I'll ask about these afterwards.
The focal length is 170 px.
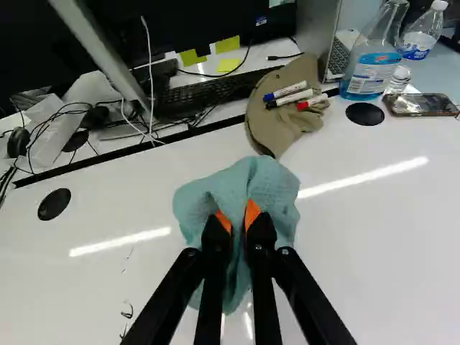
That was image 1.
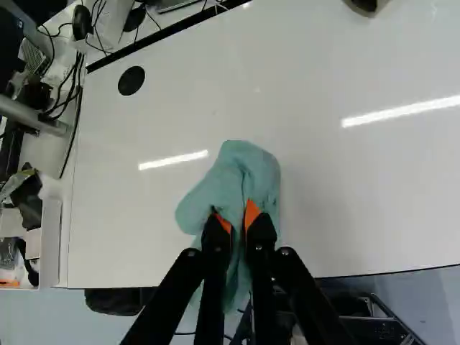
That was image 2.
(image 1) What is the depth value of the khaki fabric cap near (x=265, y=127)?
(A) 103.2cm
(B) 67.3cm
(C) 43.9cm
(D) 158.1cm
C

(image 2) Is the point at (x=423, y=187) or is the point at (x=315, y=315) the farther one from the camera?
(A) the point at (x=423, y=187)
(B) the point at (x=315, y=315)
A

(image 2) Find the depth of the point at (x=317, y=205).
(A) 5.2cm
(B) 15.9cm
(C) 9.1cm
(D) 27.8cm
D

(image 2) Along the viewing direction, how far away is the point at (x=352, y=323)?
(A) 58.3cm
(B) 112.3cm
A

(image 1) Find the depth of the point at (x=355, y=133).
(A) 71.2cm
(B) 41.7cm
B

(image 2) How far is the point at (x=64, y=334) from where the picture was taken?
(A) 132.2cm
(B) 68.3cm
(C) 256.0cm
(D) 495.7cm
A

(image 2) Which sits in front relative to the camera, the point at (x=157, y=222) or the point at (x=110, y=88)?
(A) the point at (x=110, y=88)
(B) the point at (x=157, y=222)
B

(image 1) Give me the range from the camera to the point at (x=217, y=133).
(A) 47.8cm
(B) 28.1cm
A

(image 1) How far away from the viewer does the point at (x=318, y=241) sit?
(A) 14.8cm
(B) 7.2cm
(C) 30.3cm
C

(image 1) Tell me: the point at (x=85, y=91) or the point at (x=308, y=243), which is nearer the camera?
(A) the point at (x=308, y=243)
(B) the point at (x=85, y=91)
A

